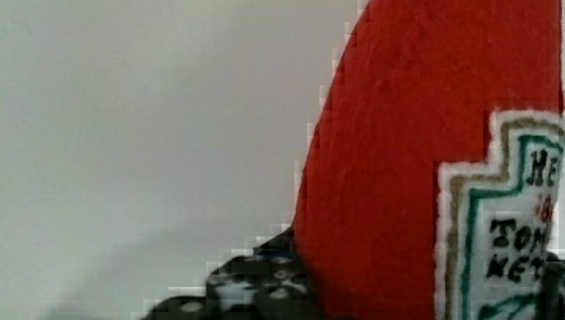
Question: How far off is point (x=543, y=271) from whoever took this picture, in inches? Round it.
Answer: 5 inches.

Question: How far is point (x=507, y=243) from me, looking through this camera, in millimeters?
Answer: 122 millimeters.

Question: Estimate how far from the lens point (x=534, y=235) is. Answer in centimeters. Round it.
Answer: 12 centimeters.

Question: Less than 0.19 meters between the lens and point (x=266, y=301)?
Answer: Yes.

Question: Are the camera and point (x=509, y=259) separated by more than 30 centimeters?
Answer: No.

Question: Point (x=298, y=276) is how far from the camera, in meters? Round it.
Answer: 0.12 meters.

